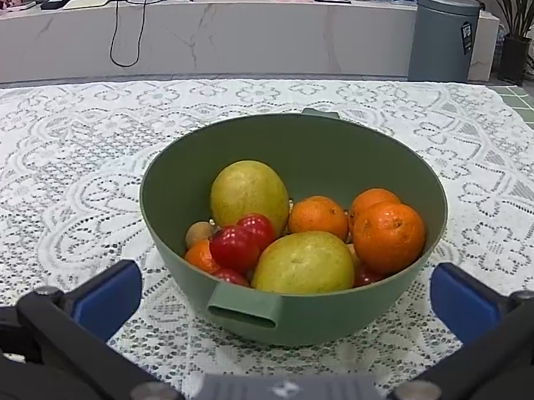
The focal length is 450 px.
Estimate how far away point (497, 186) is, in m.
0.43
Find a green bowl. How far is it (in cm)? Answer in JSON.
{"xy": [322, 153], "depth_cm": 36.4}
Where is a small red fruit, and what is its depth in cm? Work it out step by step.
Pixel: (235, 251)
Endpoints: (217, 231), (252, 267)
Size in the image = sqrt((252 - 217)**2 + (267 - 231)**2) = 50 px
Physical size ~ 2.9 cm
Depth = focal length * physical size / size in the image = 450 * 2.9 / 50 = 26.1 cm
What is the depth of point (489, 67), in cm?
185.2
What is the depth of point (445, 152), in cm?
48.8
